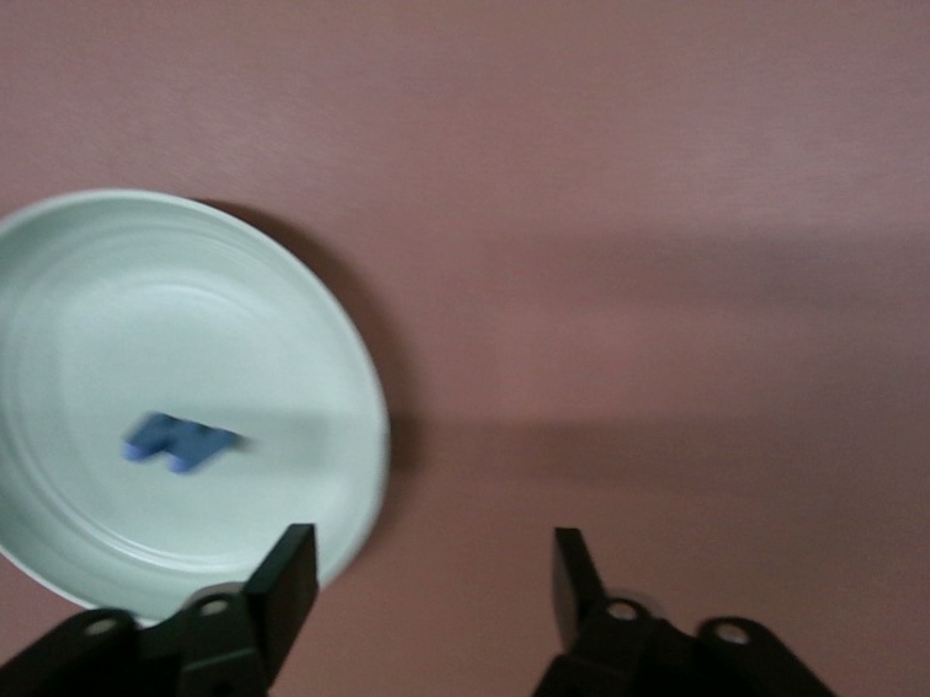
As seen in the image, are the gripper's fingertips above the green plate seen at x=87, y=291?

no

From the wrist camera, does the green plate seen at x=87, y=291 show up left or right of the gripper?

left

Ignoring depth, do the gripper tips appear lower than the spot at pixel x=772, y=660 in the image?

no

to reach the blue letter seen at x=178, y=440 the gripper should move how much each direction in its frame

11.7 cm to the left / 1.8 cm up / 8.1 cm forward

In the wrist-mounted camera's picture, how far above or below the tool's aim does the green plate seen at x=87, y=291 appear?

8.3 cm up

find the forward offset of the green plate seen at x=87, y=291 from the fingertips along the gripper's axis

9.0 cm

